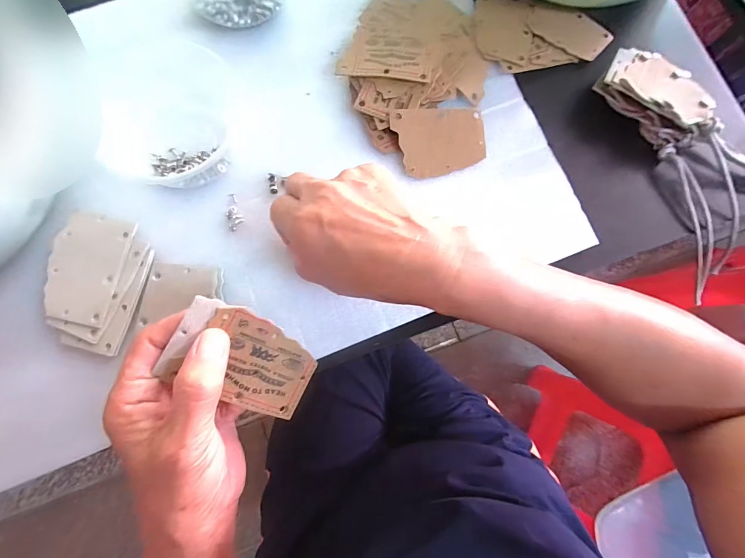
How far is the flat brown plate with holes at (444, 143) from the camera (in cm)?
28.8
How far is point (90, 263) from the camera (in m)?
0.263
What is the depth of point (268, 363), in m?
0.207
